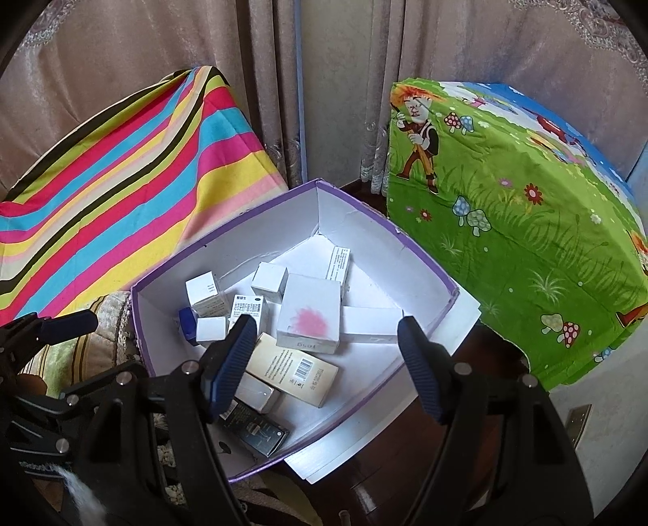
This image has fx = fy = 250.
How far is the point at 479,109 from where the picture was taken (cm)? About 37.7 centimetres.
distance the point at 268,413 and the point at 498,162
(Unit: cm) About 51.7 centimetres.
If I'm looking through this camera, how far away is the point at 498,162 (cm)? About 33.5 centimetres.
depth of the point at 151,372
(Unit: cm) About 17.7 centimetres.
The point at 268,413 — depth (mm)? About 252 millimetres.
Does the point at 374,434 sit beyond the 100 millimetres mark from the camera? Yes.
